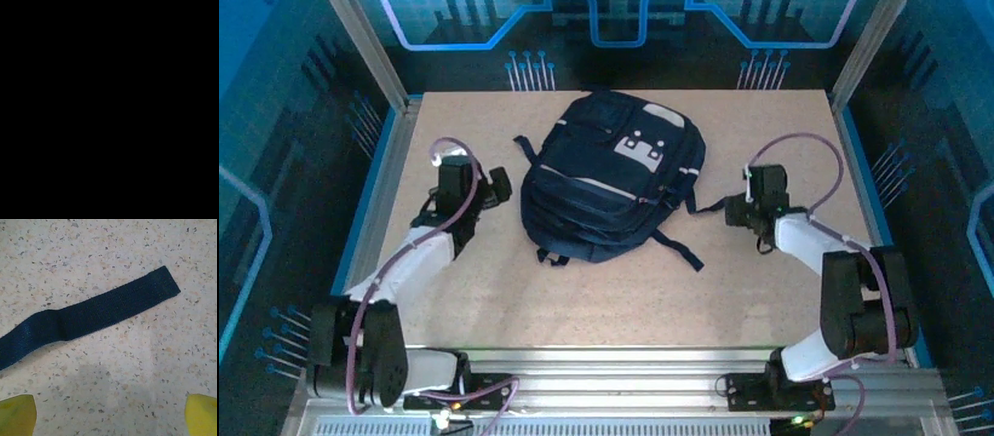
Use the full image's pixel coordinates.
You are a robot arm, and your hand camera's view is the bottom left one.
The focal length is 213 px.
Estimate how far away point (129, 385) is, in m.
0.14
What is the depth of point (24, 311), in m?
0.15
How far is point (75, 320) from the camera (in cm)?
15.0
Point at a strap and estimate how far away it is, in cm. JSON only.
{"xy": [96, 311], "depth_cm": 15.4}
